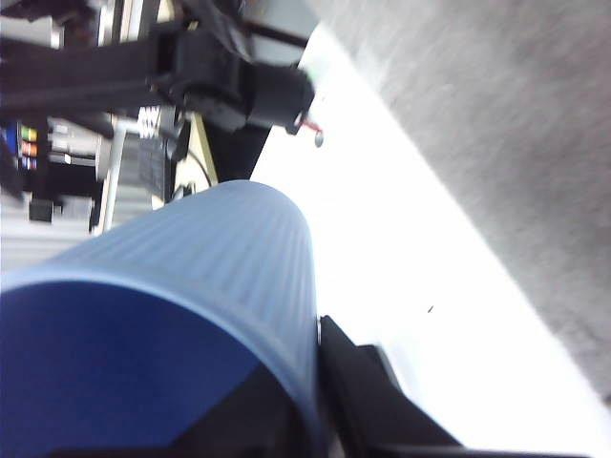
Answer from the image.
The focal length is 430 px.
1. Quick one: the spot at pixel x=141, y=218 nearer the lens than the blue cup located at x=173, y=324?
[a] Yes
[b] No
a
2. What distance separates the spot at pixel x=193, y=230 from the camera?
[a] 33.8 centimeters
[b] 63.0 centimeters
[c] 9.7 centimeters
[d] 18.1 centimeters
c
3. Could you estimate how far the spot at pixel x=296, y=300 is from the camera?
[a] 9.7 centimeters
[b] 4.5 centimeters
a
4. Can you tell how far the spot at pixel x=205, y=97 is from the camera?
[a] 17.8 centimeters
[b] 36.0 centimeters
b
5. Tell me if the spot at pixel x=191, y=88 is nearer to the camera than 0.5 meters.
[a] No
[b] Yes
b
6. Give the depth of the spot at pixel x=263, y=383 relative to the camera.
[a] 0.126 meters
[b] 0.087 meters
b
